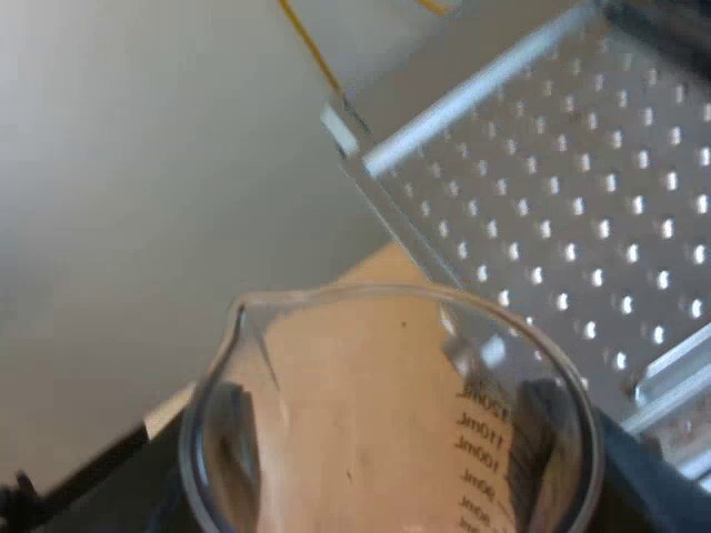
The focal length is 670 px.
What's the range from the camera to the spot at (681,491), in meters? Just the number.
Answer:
0.080
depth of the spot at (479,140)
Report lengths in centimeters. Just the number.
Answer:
35.5
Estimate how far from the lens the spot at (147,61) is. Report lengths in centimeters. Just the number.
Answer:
96.6
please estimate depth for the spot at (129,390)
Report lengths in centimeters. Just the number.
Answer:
138.3
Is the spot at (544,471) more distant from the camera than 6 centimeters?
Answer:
Yes.
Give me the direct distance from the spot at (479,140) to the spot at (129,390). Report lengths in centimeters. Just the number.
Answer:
119.8
